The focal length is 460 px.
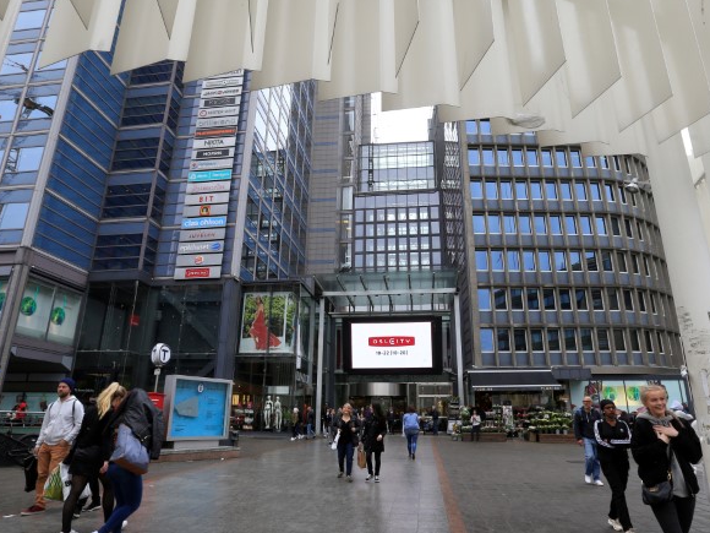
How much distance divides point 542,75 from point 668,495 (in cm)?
364

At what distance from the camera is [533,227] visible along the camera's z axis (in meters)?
41.3

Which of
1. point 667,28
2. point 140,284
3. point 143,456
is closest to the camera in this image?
point 667,28

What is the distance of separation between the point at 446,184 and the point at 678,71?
6285 centimetres

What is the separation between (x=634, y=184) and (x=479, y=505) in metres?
11.8

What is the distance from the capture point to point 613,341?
1484 inches

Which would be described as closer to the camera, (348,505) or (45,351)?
(348,505)

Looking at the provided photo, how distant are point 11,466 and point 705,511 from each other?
1550 cm

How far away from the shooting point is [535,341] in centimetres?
3842

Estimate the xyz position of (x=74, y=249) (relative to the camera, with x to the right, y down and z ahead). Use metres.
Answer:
(-17.72, -1.03, 29.91)

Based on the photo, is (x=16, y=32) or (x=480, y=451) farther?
(x=16, y=32)

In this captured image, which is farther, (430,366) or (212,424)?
(430,366)

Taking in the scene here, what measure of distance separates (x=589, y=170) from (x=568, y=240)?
24.8ft

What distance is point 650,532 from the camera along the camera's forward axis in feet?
19.2

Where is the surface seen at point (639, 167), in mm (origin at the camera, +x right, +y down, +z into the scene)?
(27681, -9566, 43662)

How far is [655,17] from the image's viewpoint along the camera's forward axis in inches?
132

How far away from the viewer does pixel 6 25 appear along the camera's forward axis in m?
2.84

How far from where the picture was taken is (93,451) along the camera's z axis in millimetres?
5368

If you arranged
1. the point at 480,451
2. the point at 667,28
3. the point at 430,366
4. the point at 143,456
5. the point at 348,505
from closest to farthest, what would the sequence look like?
the point at 667,28, the point at 143,456, the point at 348,505, the point at 480,451, the point at 430,366

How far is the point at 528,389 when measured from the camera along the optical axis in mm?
36002

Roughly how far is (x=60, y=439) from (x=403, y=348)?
20397mm

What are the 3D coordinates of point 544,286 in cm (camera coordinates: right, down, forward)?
(1658, 176, 3936)

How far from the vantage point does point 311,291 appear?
112 ft
